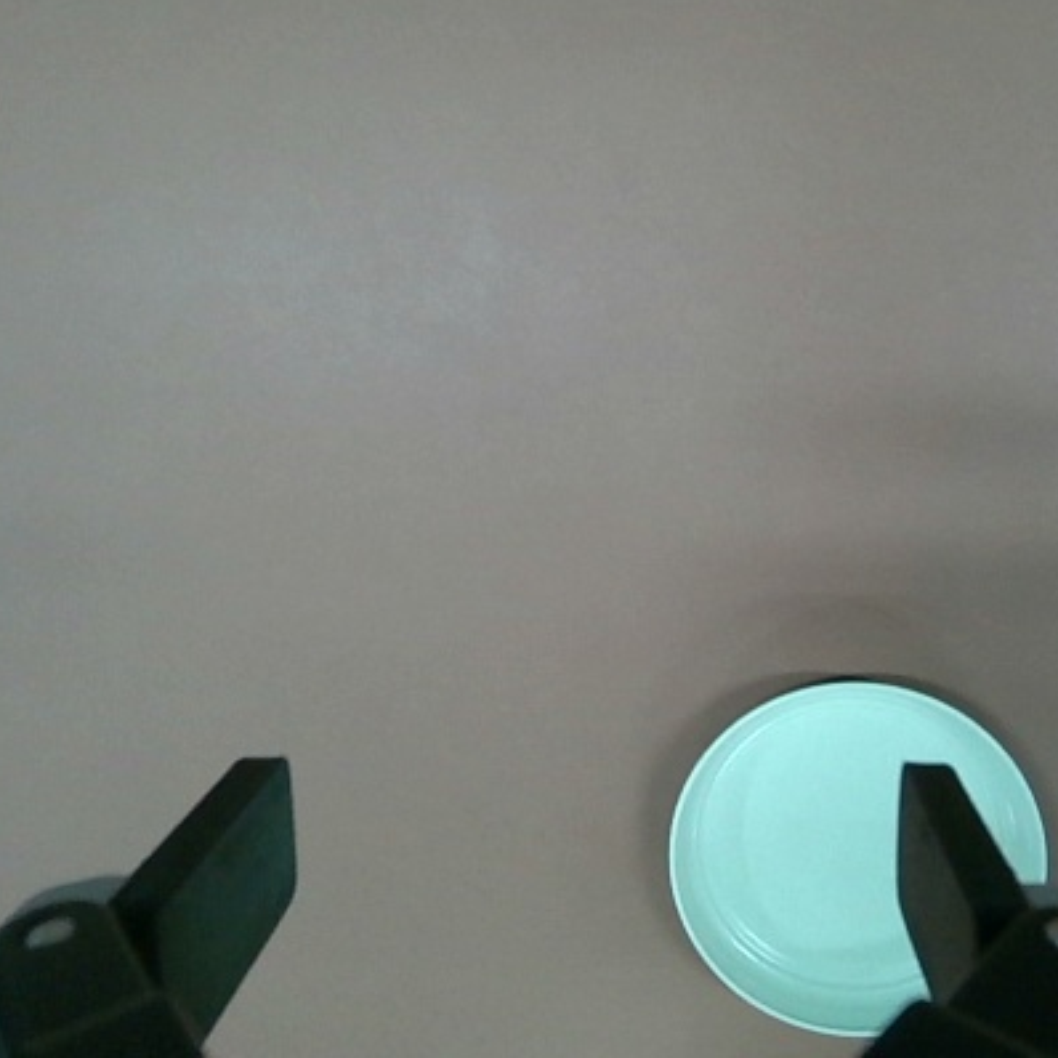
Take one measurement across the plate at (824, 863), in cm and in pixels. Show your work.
Physical size ≈ 18.8 cm
Endpoints: (714, 972), (971, 721)
Apparent size = √((971 - 714)² + (972 - 721)²) = 359 px
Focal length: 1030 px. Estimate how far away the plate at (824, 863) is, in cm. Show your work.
Distance = focal length × physical size / apparent size = 1030 × 18.8 / 359 = 53.9 cm
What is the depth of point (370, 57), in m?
0.522
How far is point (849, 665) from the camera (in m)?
0.545
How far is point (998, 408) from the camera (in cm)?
52.6
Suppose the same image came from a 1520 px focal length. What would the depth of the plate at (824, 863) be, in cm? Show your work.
Distance = focal length × physical size / apparent size = 1520 × 18.8 / 359 = 79.6 cm
